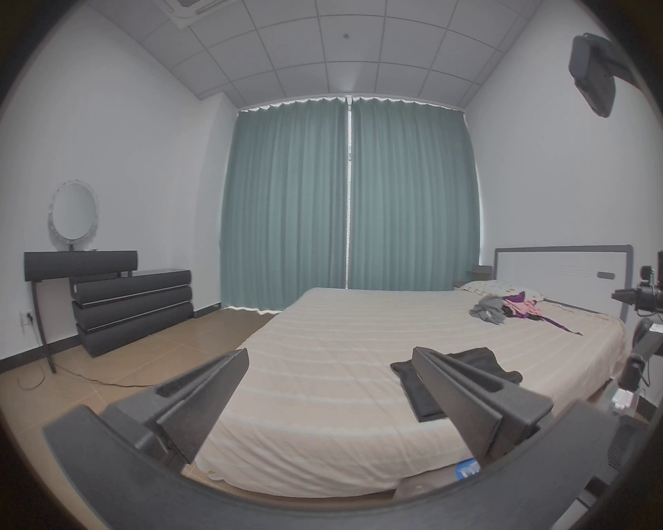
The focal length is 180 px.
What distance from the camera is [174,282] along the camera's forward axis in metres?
1.46

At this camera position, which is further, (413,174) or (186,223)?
(413,174)

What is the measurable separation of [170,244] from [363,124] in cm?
269.8

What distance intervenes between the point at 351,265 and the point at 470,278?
1555 millimetres

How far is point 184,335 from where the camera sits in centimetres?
128.9

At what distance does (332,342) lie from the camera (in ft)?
1.99

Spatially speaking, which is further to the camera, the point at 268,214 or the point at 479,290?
the point at 268,214

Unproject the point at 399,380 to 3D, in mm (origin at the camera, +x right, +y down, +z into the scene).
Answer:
(173, 292, 390)

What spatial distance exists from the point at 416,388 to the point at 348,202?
1.90 metres

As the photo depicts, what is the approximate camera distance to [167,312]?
4.411ft

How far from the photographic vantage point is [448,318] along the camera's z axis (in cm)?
83.4

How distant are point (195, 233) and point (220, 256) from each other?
0.52 metres

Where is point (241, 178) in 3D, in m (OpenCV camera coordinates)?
(-1.171, -1.134, 2.068)

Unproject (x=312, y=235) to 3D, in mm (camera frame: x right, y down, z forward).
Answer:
(-211, -343, 2037)

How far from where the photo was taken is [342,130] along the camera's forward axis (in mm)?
1904

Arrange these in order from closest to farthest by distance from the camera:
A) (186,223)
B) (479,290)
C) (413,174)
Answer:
(479,290) < (186,223) < (413,174)

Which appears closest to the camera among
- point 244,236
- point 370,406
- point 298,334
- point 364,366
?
point 370,406

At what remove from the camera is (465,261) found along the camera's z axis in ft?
6.25

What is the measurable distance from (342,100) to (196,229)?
245.3 centimetres

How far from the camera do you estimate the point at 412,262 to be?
1.95 meters

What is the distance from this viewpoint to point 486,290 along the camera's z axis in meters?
1.26

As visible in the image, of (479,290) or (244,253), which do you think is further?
(244,253)

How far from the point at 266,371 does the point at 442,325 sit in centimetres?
76.7
